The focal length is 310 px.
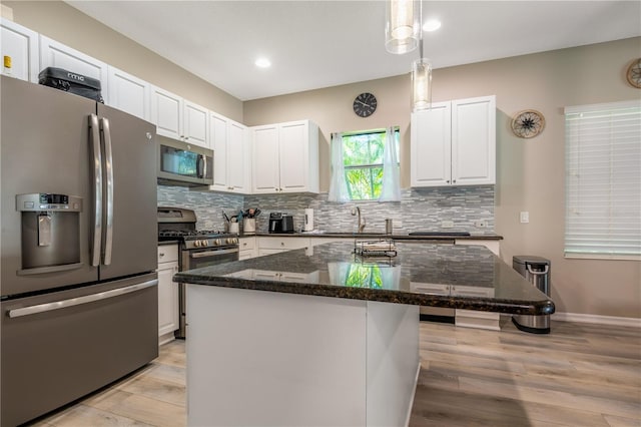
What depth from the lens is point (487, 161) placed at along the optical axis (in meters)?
3.37

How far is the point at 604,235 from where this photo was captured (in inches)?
129

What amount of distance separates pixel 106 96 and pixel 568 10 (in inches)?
159

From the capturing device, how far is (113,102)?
2.59m

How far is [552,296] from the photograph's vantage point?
339 centimetres

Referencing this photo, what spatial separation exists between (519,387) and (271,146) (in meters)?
3.62

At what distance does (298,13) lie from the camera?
2752mm

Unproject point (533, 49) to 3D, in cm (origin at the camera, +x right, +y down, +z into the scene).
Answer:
(234, -180, 342)

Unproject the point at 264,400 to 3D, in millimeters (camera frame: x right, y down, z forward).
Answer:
(-191, 642, 1070)

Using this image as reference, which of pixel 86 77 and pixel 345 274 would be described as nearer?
pixel 345 274

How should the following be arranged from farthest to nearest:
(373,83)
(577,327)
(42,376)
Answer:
(373,83) > (577,327) > (42,376)

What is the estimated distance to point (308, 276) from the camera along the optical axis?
41.3 inches

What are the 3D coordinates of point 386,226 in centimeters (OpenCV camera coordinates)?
(83, 16, 393)

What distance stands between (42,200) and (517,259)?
12.9 ft

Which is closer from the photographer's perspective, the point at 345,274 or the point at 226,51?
the point at 345,274

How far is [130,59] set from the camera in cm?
309

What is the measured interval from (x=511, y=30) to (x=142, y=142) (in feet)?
11.5

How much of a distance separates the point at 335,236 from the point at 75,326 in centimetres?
241

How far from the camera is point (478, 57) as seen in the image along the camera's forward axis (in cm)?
357

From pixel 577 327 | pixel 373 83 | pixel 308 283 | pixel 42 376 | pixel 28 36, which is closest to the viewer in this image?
pixel 308 283

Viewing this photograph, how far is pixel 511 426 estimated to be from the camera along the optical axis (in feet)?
5.41

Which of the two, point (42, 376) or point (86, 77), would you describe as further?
point (86, 77)

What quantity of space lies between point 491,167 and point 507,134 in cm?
57
